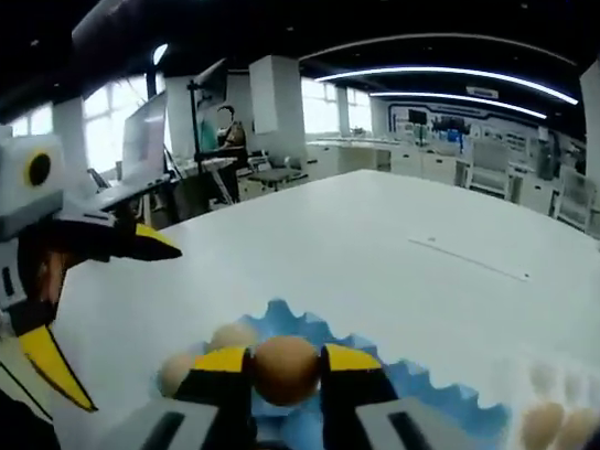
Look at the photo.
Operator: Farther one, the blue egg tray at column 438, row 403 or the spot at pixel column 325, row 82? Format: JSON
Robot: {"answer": "spot at pixel column 325, row 82"}
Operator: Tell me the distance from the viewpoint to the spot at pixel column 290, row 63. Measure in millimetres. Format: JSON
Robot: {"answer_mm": 3738}
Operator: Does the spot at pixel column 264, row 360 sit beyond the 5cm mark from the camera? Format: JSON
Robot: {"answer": true}
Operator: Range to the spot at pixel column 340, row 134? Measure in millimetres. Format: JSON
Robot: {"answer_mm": 5780}
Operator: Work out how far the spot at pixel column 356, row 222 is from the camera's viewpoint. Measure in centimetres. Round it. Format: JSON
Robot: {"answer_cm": 48}
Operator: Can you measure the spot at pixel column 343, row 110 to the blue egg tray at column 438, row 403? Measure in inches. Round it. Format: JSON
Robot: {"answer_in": 252}
